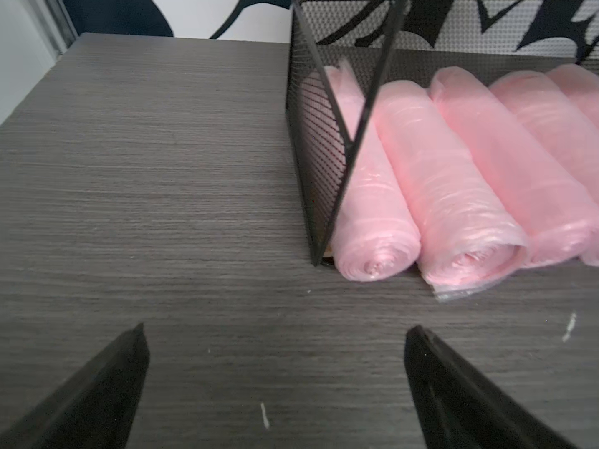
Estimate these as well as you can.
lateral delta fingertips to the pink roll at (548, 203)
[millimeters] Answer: Right 149 mm
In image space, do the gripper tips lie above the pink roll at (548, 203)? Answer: No
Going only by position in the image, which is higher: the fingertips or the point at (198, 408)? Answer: The fingertips
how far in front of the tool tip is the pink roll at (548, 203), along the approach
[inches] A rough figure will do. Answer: 3 in
